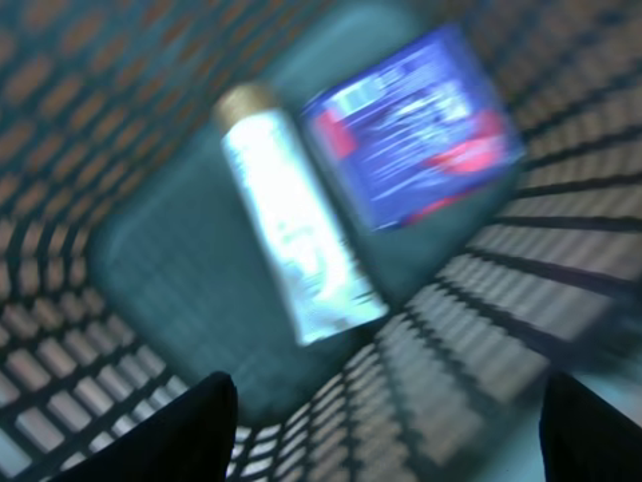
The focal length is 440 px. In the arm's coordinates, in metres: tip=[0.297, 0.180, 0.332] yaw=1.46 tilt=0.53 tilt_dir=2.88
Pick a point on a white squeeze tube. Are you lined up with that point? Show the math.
White squeeze tube: pixel (331, 299)
Spot straight below the gripper: (352, 304)
Gap right in the image ~ -0.019 m
Gap up in the image ~ 0.005 m
Image right, in the arm's axes = (cos(yaw), sin(yaw)) = (cos(1.46), sin(1.46)) = (0.111, 0.994)
Image up, in the arm's axes = (-sin(yaw), cos(yaw)) = (-0.994, 0.111)
Move = gap right * image right + gap up * image up = -0.019 * (0.111, 0.994) + 0.005 * (-0.994, 0.111) = (-0.007, -0.018) m
Goal = tip + move = (0.297, 0.180) + (-0.007, -0.018) = (0.290, 0.162) m
Length of the move = sqrt((-0.007)**2 + (-0.018)**2) = 0.019 m
Lined up (within 0.02 m)? 0.019 < 0.02, so yes
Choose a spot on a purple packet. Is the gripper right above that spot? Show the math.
Purple packet: pixel (411, 129)
Spot straight below the gripper: (352, 304)
Gap right in the image ~ 0.044 m
Gap up in the image ~ 0.145 m
Image right, in the arm's axes = (cos(yaw), sin(yaw)) = (cos(1.46), sin(1.46)) = (0.111, 0.994)
Image up, in the arm's axes = (-sin(yaw), cos(yaw)) = (-0.994, 0.111)
Move = gap right * image right + gap up * image up = 0.044 * (0.111, 0.994) + 0.145 * (-0.994, 0.111) = (-0.139, 0.060) m
Goal = tip + move = (0.297, 0.180) + (-0.139, 0.060) = (0.158, 0.240) m
Length of the move = sqrt((-0.139)**2 + 0.060**2) = 0.151 m
Lined up (within 0.02 m)? 0.151 >= 0.02, so no
